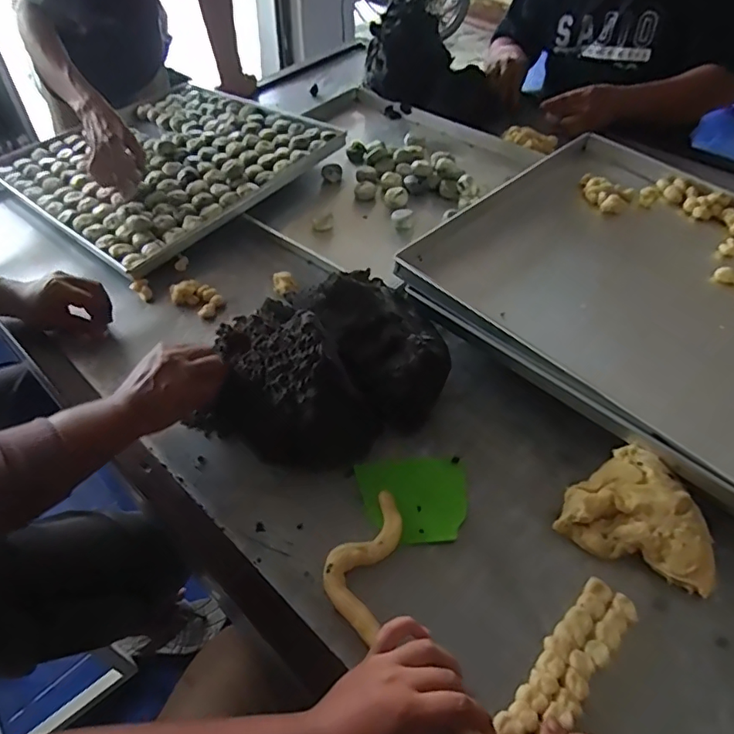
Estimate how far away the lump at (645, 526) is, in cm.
54.5
